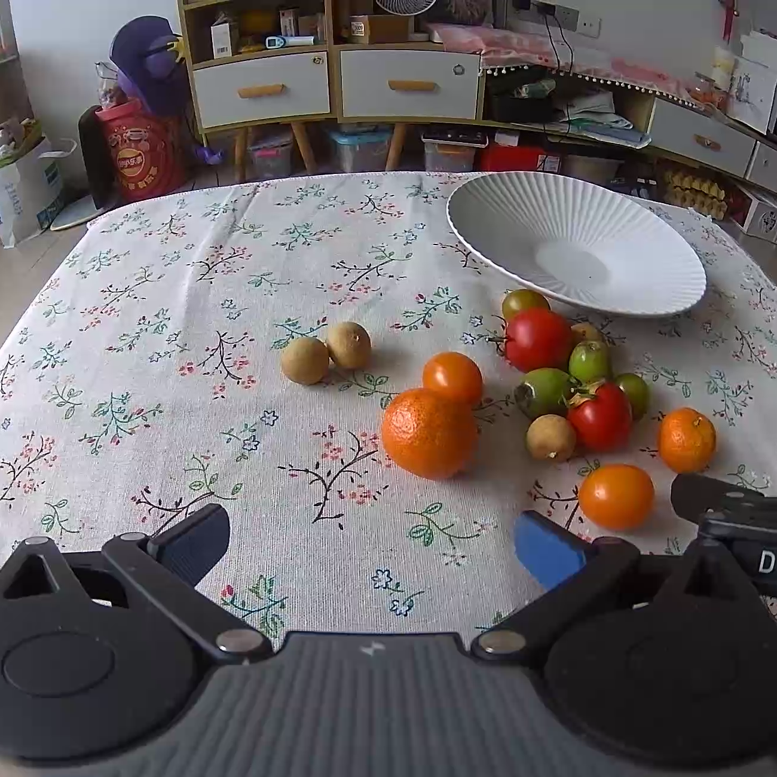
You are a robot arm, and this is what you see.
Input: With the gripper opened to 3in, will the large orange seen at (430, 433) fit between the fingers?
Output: Yes.
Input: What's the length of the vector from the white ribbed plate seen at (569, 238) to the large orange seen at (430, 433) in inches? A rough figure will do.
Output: 10in.
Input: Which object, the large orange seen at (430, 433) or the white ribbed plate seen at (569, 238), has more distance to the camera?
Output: The white ribbed plate.
